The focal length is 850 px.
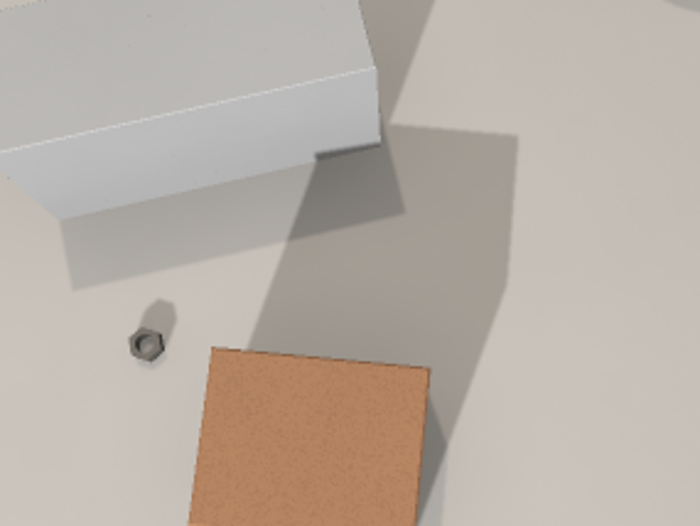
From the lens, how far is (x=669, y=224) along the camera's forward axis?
28.2cm

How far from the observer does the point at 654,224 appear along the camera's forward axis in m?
0.28

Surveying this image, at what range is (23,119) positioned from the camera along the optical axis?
24.7 cm

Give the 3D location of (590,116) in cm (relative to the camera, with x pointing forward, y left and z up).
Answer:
(29.5, -8.2, 4.9)

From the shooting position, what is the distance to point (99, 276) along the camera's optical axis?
0.29 metres

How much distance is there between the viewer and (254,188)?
29.4cm

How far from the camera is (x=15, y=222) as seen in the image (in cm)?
29.6

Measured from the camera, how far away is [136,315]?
0.28 metres

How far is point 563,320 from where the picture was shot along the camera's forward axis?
275 mm
